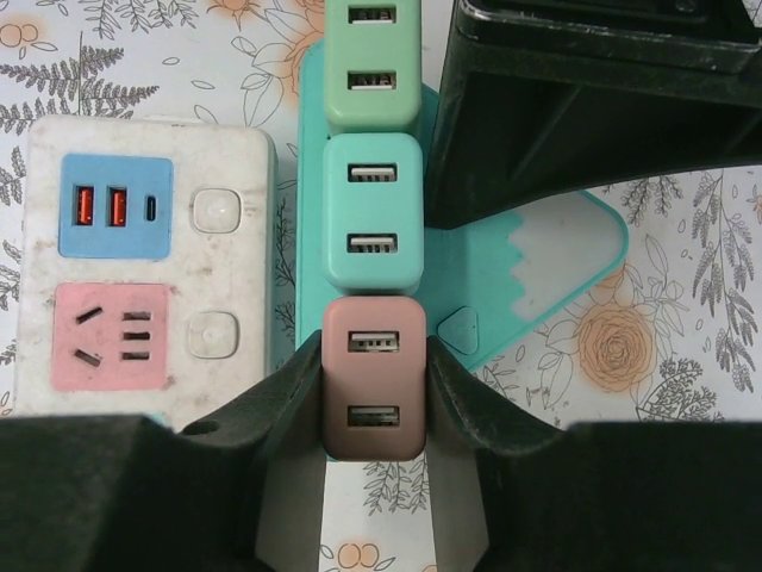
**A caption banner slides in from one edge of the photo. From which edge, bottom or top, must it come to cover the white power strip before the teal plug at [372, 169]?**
bottom

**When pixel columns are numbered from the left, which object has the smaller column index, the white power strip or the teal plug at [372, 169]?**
the white power strip

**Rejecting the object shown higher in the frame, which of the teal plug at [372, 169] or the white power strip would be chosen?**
the white power strip

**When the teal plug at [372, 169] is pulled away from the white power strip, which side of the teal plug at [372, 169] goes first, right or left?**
right

